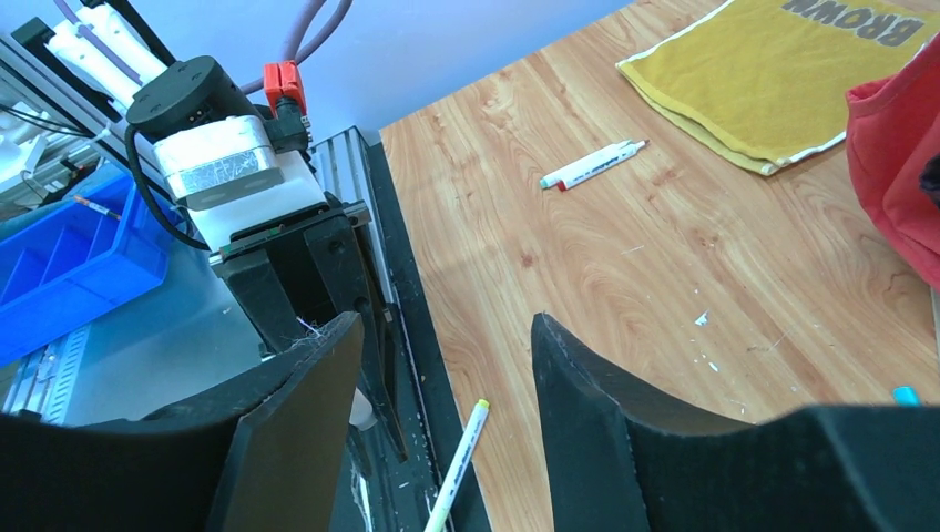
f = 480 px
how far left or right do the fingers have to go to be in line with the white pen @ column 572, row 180 4.8 in to the right
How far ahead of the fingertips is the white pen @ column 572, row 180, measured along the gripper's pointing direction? roughly 13.0 in
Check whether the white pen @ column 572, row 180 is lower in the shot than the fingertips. no
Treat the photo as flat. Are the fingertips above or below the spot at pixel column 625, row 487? above
